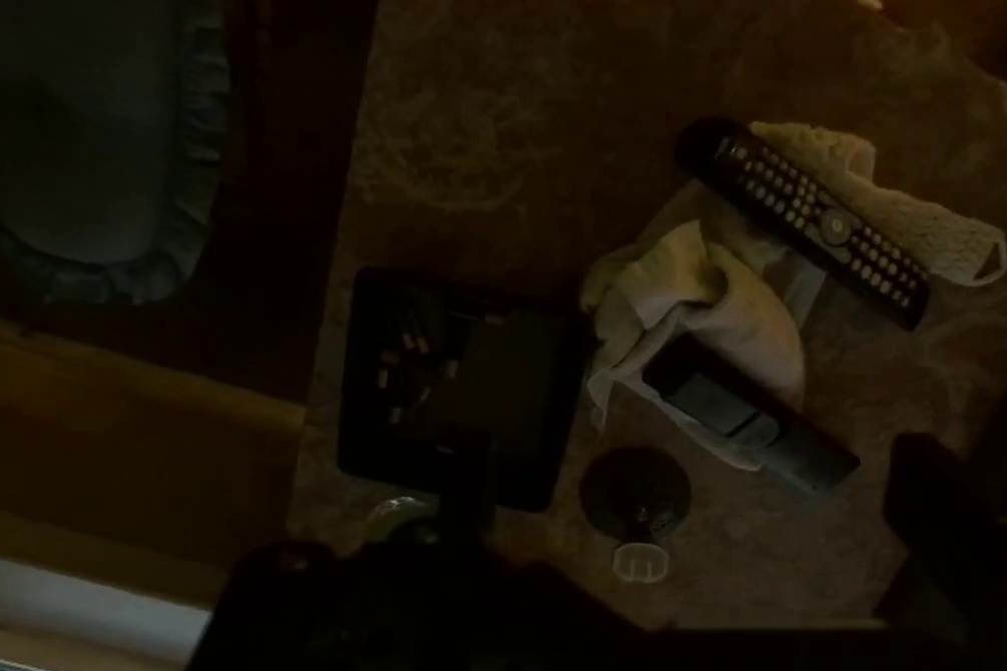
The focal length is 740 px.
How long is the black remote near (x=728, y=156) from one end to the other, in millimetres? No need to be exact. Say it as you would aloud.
Two hundred thirteen millimetres

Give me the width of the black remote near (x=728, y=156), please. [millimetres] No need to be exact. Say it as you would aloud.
Forty-six millimetres

